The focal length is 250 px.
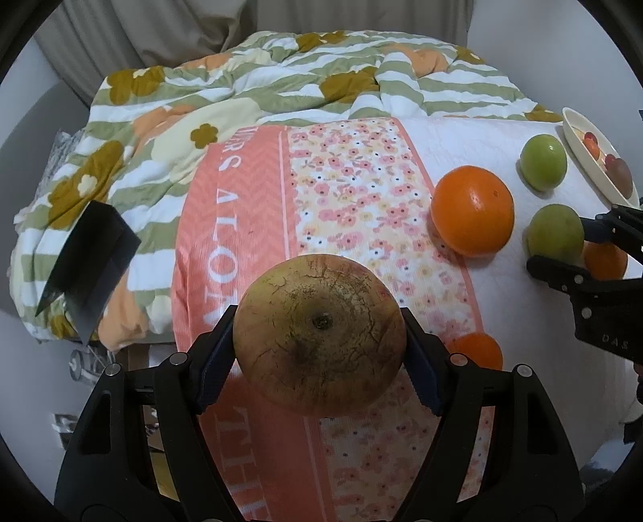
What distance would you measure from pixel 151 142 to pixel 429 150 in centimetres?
61.7

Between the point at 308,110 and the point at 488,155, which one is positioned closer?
the point at 488,155

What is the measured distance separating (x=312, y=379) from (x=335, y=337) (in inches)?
0.62

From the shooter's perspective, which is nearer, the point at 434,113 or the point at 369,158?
the point at 369,158

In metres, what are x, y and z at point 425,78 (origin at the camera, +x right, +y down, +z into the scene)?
(0.328, -0.520, 0.588)

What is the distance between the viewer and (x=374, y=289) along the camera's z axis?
0.09 m

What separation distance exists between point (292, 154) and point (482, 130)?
20.5 centimetres

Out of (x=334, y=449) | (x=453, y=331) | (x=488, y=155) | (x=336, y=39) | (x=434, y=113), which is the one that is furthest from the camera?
(x=336, y=39)

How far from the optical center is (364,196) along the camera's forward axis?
0.17 metres

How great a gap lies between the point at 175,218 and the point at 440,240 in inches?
17.88

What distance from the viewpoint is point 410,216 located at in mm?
164

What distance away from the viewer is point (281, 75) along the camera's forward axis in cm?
57.3

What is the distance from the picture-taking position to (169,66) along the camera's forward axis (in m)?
0.78

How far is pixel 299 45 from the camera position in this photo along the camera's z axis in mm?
714

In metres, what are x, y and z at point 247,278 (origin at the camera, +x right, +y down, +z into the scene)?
(-0.046, 0.021, 0.152)

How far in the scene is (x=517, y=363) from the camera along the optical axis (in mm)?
110

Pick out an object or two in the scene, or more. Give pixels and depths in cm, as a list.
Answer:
- rumpled green-striped flowered quilt (240, 80): 59.6 cm
- brownish-yellow cracked fruit (319, 333): 7.6 cm
- pink floral cloth (240, 200): 17.3 cm

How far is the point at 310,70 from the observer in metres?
0.62
